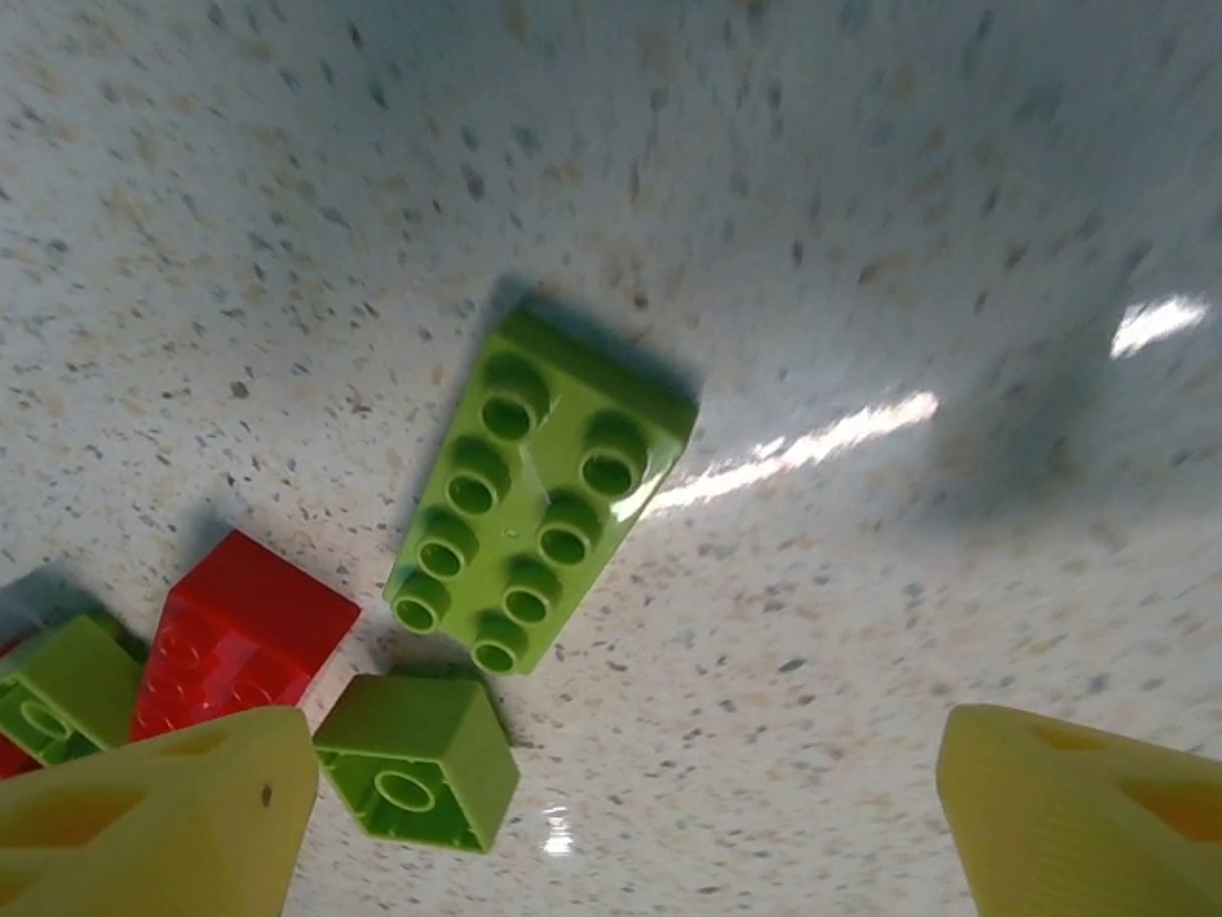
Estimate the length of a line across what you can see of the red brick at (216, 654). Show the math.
Physical size ~ 3.1 cm
Endpoints: (161, 620), (297, 704)
Apparent size = sqrt((297 - 161)**2 + (704 - 620)**2) = 160 px
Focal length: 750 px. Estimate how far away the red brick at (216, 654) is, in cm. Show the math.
Depth = focal length * physical size / apparent size = 750 * 3.1 / 160 = 14.5 cm
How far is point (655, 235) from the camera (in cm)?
9.8
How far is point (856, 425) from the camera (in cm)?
10.6
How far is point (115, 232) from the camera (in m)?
0.121
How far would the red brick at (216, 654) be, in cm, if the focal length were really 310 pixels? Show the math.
Depth = focal length * physical size / apparent size = 310 * 3.1 / 160 = 6.0 cm
